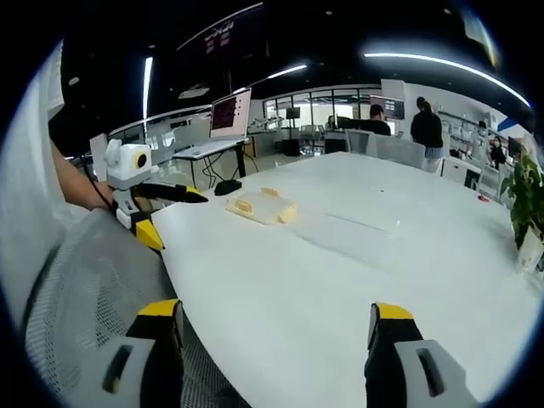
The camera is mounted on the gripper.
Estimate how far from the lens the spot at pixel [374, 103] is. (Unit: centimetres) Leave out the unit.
204.5
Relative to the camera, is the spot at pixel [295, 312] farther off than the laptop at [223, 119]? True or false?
false
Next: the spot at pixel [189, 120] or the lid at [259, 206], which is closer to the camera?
lid at [259, 206]
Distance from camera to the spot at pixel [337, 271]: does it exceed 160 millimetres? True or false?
true
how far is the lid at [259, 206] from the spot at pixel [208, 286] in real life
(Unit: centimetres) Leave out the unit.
23.4
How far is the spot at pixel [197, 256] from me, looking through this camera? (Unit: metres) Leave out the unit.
0.309
